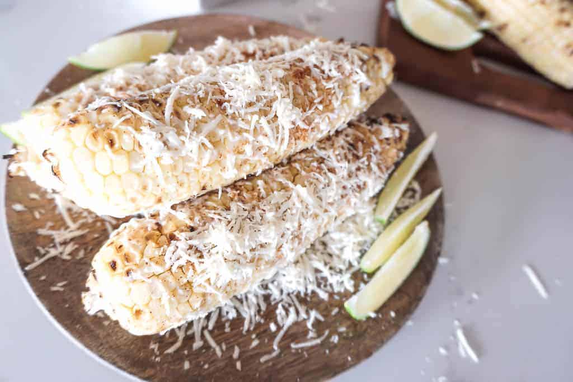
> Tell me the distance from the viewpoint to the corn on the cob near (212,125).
30.5 cm
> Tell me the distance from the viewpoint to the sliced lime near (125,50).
38.6 cm
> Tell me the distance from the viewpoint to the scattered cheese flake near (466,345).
37.6 cm
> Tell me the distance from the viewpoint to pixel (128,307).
30.1 cm
